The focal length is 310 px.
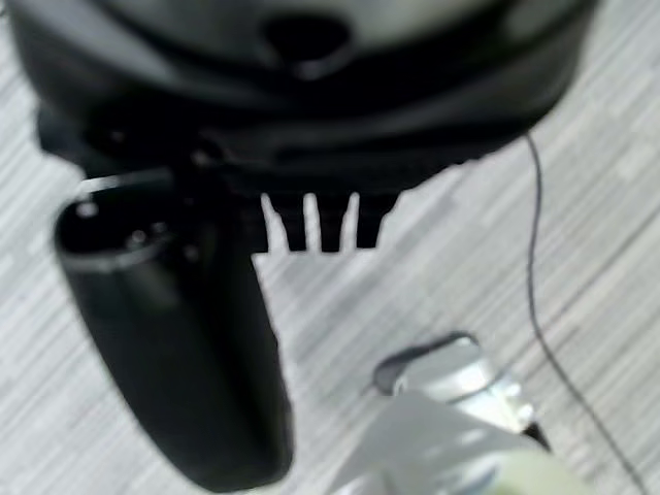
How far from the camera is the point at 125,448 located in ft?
1.967

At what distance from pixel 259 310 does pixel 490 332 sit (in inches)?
23.54

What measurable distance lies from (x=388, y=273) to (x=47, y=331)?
711 mm

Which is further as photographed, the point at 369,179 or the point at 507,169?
the point at 507,169

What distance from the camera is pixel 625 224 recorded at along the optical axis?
0.537m

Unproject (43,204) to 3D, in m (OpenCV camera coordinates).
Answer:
(-0.645, -0.121, 0.701)

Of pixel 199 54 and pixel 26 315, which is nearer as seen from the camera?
pixel 199 54

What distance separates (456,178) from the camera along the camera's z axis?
564 millimetres

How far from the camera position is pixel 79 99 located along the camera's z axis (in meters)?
0.042

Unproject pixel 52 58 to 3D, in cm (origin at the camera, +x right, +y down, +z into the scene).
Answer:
(-3.5, -2.6, 3.9)

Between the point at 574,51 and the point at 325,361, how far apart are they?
551 millimetres

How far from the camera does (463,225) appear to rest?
56.3cm

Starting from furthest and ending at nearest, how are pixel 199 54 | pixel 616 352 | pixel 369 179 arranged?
pixel 616 352 → pixel 369 179 → pixel 199 54

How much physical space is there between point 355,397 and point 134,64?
0.598 meters

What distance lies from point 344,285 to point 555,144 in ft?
1.494

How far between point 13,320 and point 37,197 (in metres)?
0.276

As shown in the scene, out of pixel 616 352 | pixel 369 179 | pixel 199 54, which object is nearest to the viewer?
pixel 199 54

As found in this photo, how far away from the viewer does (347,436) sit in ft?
1.842

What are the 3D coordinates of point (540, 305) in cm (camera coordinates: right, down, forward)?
(37.3, 8.4, 55.1)

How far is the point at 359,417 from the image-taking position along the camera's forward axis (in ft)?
1.839

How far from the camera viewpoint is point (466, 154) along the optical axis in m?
0.063

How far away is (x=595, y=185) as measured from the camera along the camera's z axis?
55.7cm
